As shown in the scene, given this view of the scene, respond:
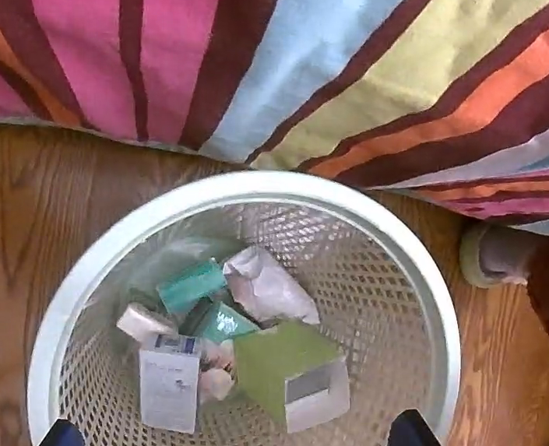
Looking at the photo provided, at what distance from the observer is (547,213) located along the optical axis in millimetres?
292

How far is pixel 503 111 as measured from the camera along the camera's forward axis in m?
0.162

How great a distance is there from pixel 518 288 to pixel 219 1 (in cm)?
59.2

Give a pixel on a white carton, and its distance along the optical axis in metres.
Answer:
(169, 388), 0.345 metres

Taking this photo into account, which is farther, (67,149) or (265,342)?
(67,149)

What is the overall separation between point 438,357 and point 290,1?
23.3 centimetres

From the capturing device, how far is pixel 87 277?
0.682ft

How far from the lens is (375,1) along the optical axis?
0.376ft

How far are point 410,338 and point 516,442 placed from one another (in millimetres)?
478

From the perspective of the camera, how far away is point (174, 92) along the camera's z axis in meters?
0.179

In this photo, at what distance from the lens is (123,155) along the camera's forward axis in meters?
0.435

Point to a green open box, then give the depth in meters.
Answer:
[286, 372], 0.324 meters

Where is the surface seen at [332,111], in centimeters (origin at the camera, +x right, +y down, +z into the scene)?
(2.4, -4.7, 19.5)

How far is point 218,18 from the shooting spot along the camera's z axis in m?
0.127

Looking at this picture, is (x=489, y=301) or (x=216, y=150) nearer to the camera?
(x=216, y=150)

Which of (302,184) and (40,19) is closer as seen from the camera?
(40,19)

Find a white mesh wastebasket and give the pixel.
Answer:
(40, 376)

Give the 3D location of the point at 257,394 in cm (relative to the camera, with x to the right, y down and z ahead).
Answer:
(-1.2, 12.8, 34.4)

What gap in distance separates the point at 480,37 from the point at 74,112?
0.612ft

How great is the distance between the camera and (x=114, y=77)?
170mm
